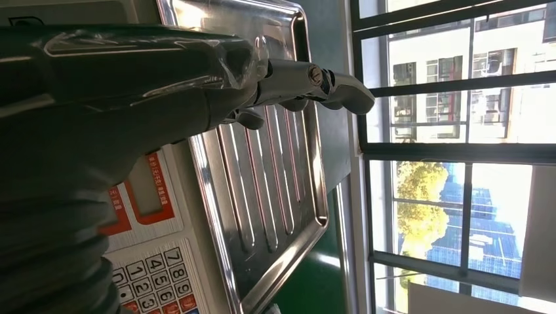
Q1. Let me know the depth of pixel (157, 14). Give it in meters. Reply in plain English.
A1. Maybe 0.211 m.

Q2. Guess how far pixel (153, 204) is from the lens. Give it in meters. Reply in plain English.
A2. That's 0.239 m.

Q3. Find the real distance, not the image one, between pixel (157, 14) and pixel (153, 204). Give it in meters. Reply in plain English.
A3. roughly 0.150 m

